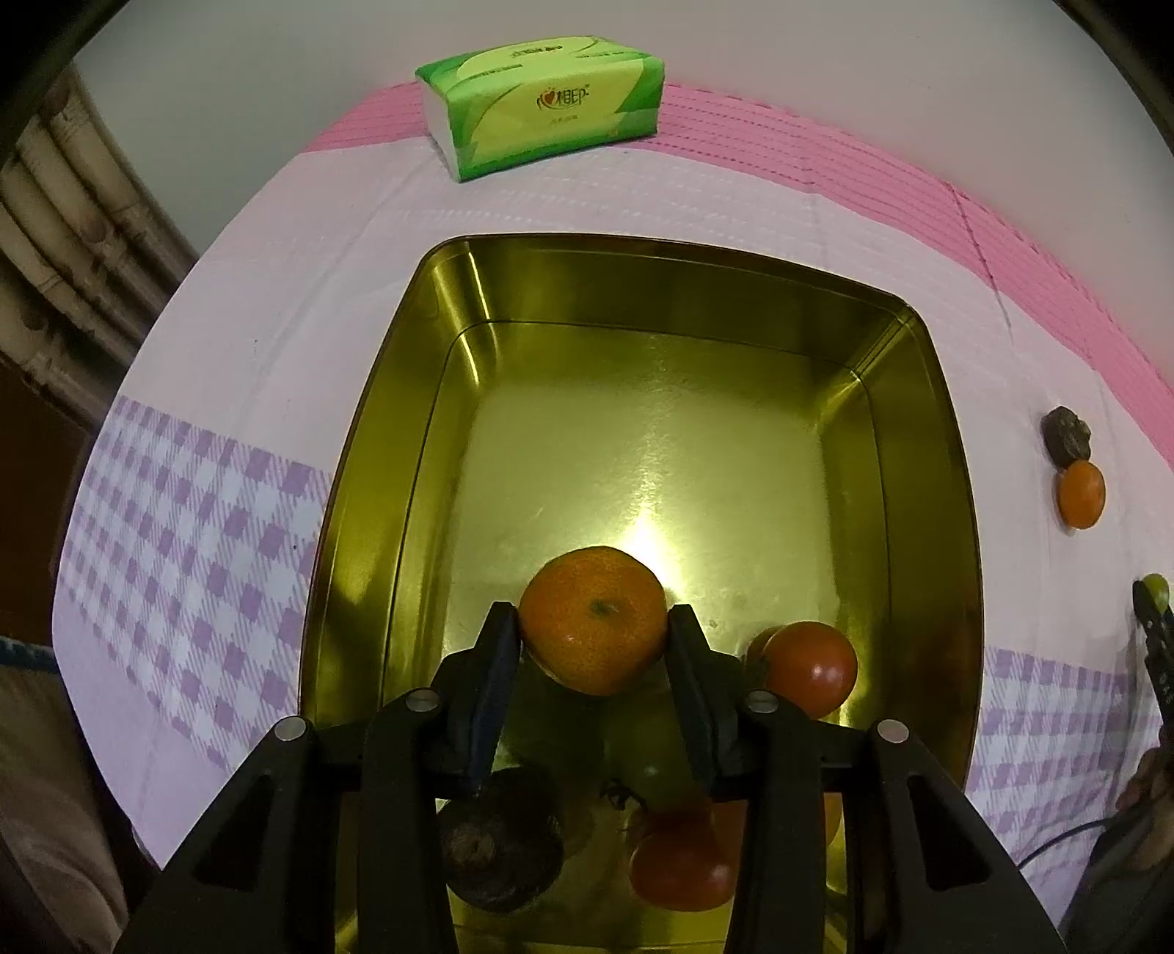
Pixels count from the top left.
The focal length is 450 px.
Operator: Which side of the mandarin located at x=593, y=630, right or left in the camera view, faces away from the red tomato located at x=808, y=666?
Robot: left
Operator: If the red tomato located at x=808, y=666 had to be moved to sit on the centre marker, should it go right or left?
Robot: left
Operator: Hit the gold tin located at x=382, y=441 from its right side, as seen in the image: would it move toward the picture's middle?
Robot: no
